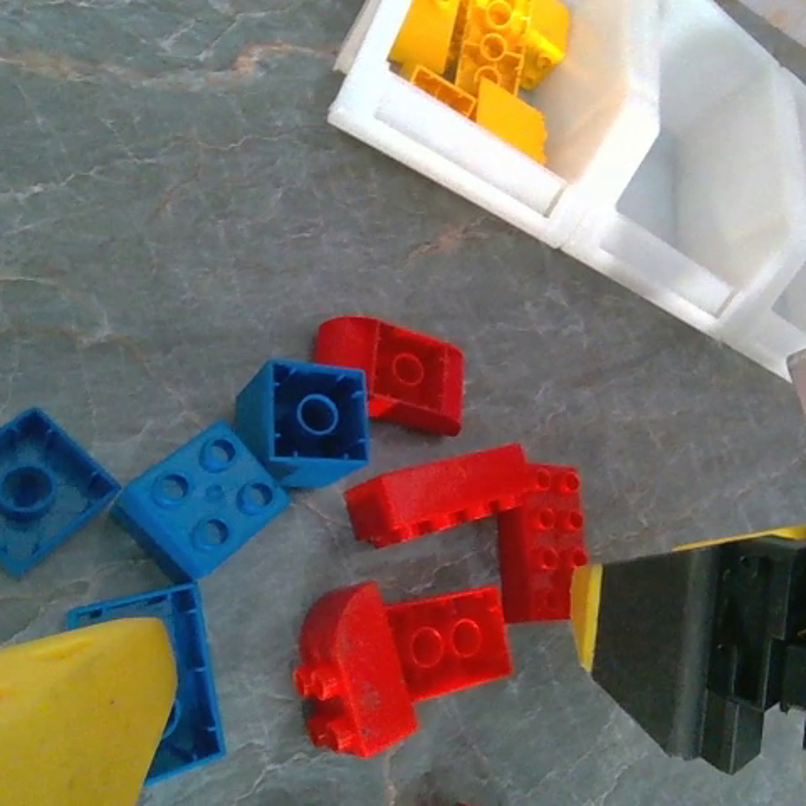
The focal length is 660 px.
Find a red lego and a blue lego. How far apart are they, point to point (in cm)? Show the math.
Red lego: at (413, 370), depth ~ 25.6 cm
Blue lego: at (29, 487), depth ~ 17.6 cm
Gap in the image plane ~ 10.2 cm
Depth gap = 25.6 - 17.6 = 8.0 cm
Total distance = sqrt(gap in the image plane**2 + depth gap**2) = sqrt(10.2**2 + 8.0**2) = 13.0 cm
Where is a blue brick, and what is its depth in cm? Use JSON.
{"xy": [301, 412], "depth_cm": 20.9}
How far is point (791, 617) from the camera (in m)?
0.17
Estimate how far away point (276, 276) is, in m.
0.26
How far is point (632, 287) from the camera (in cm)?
34.0
